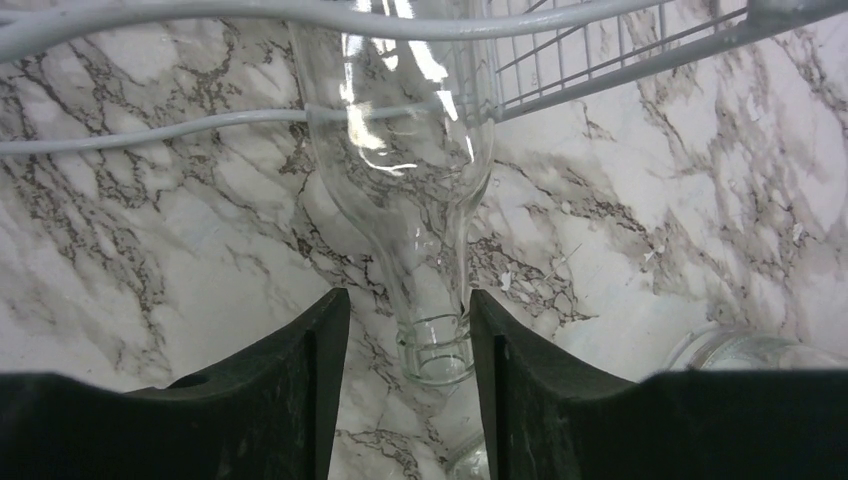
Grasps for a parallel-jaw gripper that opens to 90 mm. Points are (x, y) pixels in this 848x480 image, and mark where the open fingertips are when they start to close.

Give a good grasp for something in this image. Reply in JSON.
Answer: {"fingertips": [[149, 89], [165, 180]]}

